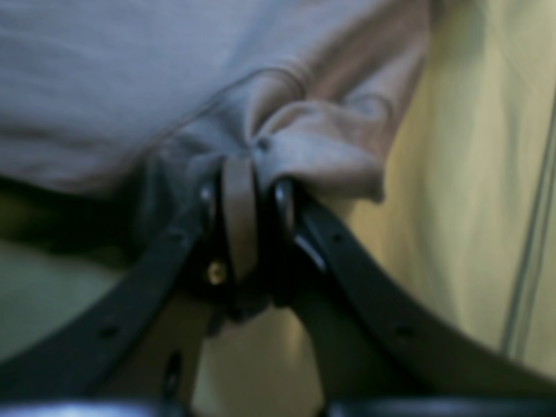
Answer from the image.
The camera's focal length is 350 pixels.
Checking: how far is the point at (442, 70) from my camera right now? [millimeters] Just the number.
232

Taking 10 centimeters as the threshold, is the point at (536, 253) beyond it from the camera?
yes

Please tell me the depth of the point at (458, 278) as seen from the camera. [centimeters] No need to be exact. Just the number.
21

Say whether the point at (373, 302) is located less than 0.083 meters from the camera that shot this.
yes

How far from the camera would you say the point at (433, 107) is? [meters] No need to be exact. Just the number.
0.23

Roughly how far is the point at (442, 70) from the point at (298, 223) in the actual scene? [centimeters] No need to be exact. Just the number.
20

